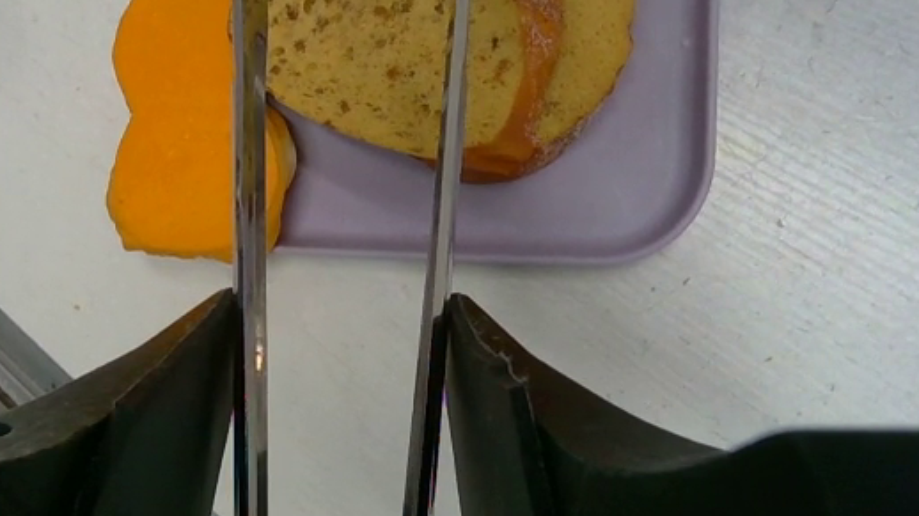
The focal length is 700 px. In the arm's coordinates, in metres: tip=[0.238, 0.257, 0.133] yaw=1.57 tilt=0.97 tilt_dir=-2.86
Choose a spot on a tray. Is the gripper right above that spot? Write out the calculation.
Tray: pixel (616, 197)
Where the gripper would land: (473, 288)
Gap right in the picture ≈ 0.051 m
Gap up in the picture ≈ 0.032 m
Picture right, in the arm's axes = (cos(yaw), sin(yaw)) = (cos(1.57), sin(1.57)) = (0.001, 1.000)
Picture up, in the arm's axes = (-sin(yaw), cos(yaw)) = (-1.000, 0.001)
Move = gap right · picture right + gap up · picture up = 0.051 · (0.001, 1.000) + 0.032 · (-1.000, 0.001) = (-0.032, 0.051) m
Target = tip + move = (0.238, 0.257) + (-0.032, 0.051) = (0.206, 0.308) m
Length of the move = √((-0.032)² + 0.051²) = 0.060 m
Lined up (within 0.02 m)? 0.060 ≥ 0.02, so no
